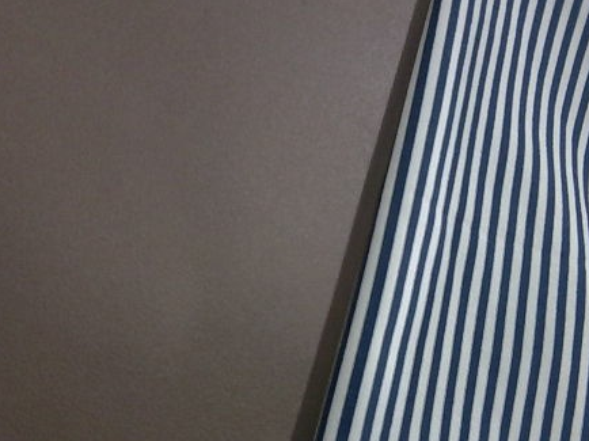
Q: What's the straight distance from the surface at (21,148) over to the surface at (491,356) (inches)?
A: 5.3 in
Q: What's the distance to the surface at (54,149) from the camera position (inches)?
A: 6.0 in
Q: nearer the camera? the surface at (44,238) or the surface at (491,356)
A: the surface at (44,238)
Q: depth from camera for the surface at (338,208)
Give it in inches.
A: 7.0 in
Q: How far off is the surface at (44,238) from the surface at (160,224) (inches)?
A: 1.0 in
